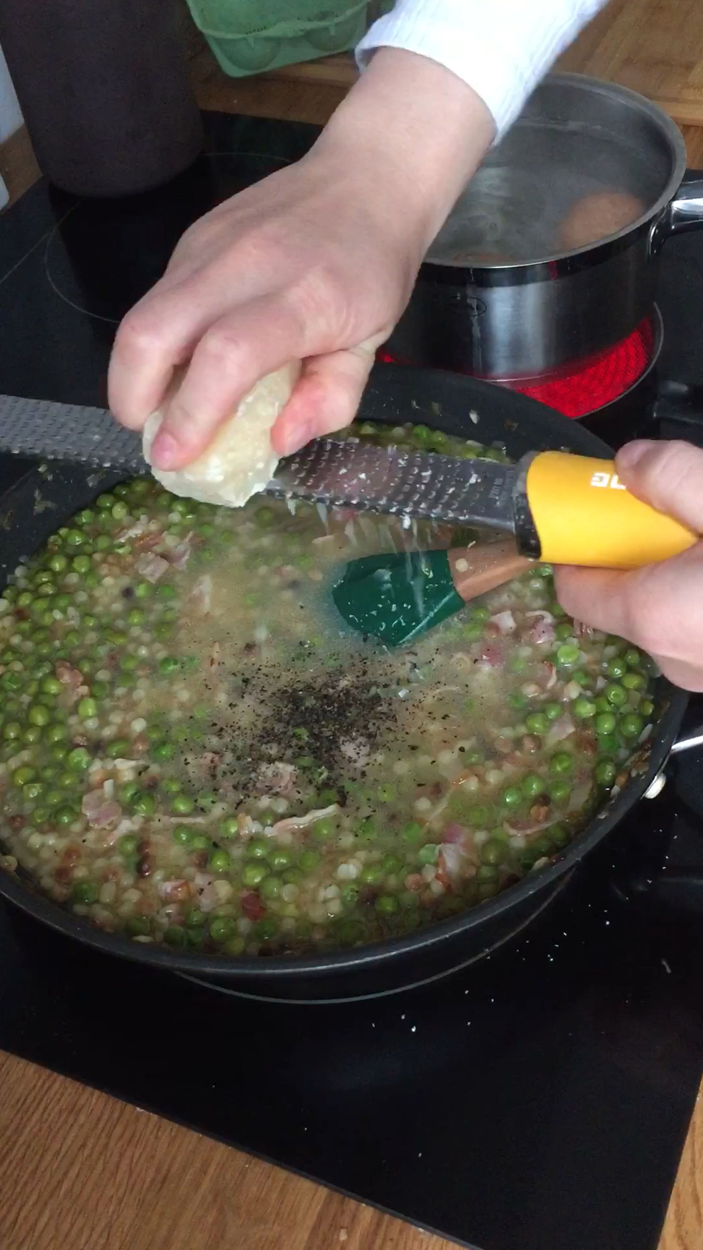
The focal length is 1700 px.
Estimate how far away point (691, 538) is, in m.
0.634
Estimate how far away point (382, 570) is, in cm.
81.4
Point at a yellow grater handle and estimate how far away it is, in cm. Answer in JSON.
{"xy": [595, 515], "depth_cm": 63.6}
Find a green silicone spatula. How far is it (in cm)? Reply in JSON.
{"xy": [422, 588], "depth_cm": 79.8}
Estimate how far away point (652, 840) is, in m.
0.774
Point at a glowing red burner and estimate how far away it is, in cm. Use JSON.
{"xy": [588, 375], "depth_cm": 90.7}
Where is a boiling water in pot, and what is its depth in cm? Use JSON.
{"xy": [543, 191], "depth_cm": 93.1}
